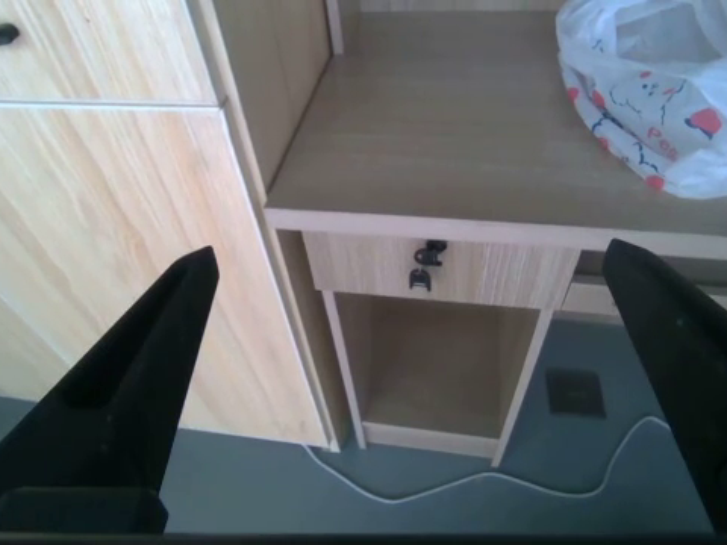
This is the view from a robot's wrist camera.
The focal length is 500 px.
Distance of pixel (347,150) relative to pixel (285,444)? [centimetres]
71.5 cm.
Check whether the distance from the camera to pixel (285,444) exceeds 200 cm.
No.
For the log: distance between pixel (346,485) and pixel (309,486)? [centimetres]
7.4 cm.
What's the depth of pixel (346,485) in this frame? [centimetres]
100.1 cm.
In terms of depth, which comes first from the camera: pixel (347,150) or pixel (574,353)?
Pixel (347,150).
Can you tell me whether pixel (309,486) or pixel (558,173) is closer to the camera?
Pixel (558,173).
